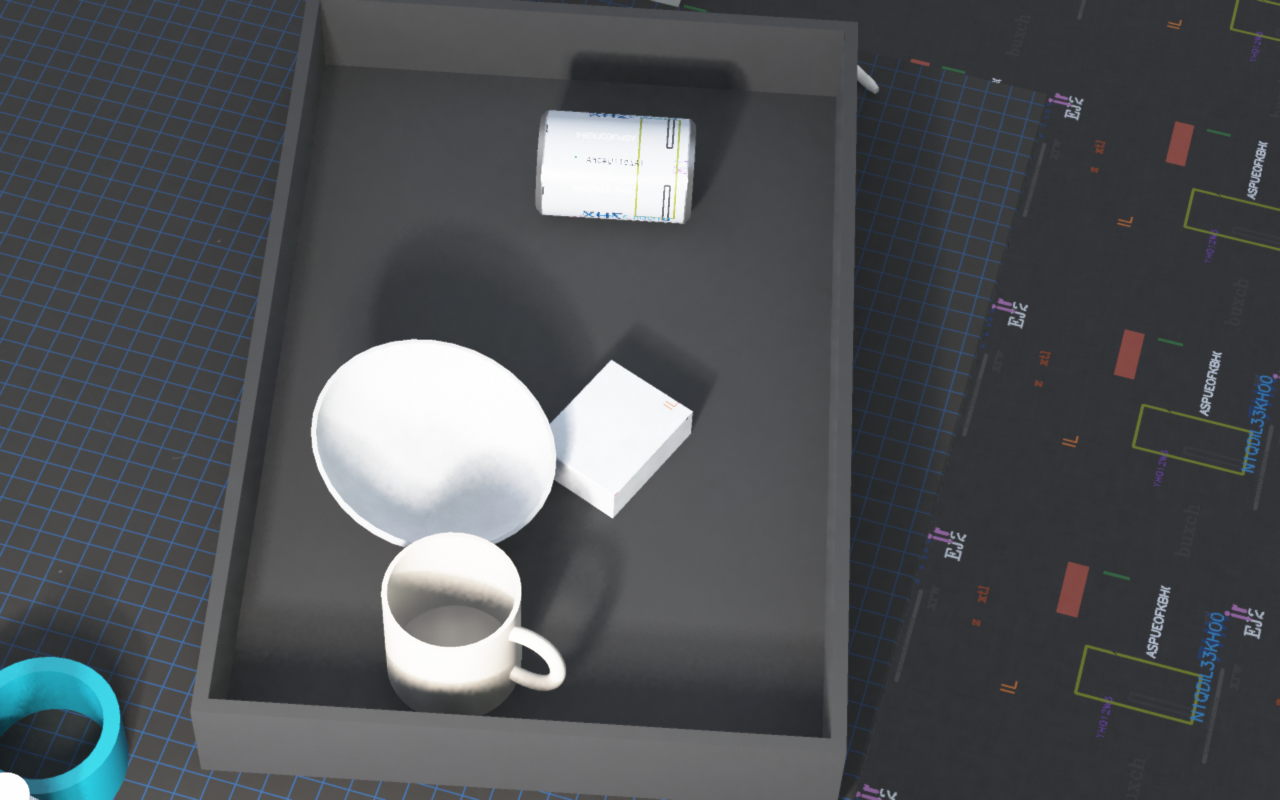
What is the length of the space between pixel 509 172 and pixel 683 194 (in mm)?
147

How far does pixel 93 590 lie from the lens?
1919mm

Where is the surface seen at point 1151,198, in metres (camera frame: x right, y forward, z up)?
(0.581, 3.334, 0.229)

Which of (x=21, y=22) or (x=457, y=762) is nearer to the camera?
(x=457, y=762)

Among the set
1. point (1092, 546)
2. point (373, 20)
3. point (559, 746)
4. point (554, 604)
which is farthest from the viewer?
point (1092, 546)

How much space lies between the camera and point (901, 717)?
2936 mm

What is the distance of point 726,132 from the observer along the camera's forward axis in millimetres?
2158

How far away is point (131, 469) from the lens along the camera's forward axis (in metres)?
1.974

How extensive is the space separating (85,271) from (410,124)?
0.263 meters

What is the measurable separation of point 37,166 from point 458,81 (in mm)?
314

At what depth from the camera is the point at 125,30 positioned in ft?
7.220

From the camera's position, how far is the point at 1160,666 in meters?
2.979

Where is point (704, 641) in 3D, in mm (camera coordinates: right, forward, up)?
(42, 1908, -157)

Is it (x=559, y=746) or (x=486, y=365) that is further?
(x=486, y=365)

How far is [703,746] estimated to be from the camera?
1.785m

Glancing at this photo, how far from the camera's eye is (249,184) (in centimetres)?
211.9

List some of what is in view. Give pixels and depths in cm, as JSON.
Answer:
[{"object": "bowl", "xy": [432, 443], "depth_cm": 194.8}, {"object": "box", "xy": [616, 437], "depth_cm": 196.5}]

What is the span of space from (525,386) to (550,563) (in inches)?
4.69
